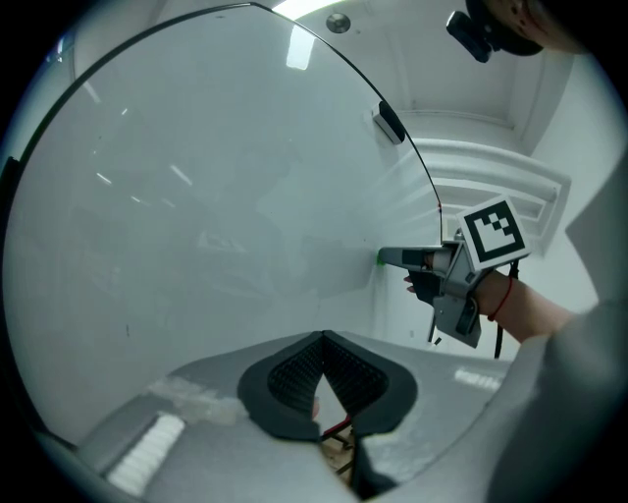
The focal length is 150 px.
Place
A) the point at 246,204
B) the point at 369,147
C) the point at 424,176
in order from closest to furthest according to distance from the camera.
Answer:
1. the point at 246,204
2. the point at 369,147
3. the point at 424,176

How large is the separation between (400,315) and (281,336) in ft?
1.034

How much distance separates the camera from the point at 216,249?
0.336ft

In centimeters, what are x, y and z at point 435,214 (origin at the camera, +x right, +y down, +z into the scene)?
(58.9, -19.0, 61.0)

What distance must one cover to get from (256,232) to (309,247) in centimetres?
5.7

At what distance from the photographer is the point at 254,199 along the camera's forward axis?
12.0 cm

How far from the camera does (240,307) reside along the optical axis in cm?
11.3

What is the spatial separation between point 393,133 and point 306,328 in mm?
459

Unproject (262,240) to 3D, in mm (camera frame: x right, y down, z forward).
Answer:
(-48, -11, 125)

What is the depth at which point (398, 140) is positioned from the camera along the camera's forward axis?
1.011 ft

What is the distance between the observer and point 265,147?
0.406ft

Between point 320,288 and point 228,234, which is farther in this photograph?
point 320,288

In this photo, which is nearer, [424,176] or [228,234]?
[228,234]

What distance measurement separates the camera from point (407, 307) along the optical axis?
1.152 ft

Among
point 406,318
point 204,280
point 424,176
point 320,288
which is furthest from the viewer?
point 424,176

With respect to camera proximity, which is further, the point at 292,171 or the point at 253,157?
the point at 292,171

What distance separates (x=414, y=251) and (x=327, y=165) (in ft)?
0.523

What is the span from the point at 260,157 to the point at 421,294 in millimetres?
288

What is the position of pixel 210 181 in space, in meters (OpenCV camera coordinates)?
(-0.085, -0.057, 0.097)

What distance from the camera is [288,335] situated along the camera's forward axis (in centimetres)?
14.0

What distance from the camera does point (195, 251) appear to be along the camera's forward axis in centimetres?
9.3

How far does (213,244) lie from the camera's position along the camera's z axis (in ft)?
0.331

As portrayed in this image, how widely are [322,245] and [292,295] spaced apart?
0.064m
